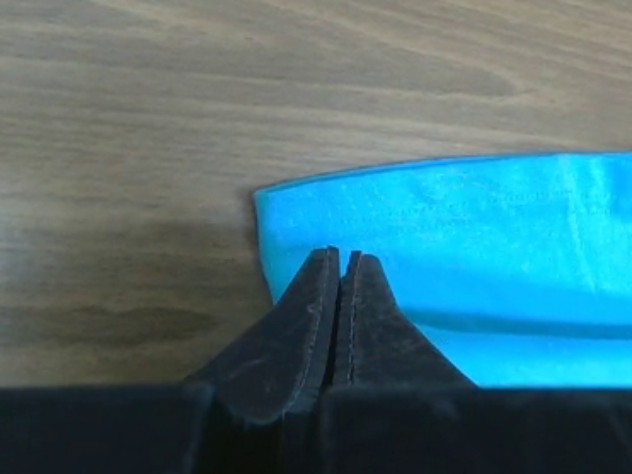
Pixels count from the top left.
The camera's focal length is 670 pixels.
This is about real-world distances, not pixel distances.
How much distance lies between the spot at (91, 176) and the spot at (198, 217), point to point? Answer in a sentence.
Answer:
The 3D distance between the spot at (91, 176) and the spot at (198, 217) comes to 2.8 cm.
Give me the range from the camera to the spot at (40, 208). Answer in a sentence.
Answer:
In this image, the depth of the spot at (40, 208) is roughly 16.4 cm.
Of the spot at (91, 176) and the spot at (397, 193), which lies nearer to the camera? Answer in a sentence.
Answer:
Of the spot at (397, 193) and the spot at (91, 176), the one nearer the lens is the spot at (91, 176).
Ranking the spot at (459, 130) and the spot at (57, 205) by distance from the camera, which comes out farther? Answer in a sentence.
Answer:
Between the spot at (459, 130) and the spot at (57, 205), the object deeper in the scene is the spot at (459, 130).
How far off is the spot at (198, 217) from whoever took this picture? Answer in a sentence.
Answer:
The range from the camera to the spot at (198, 217) is 17.6 cm.
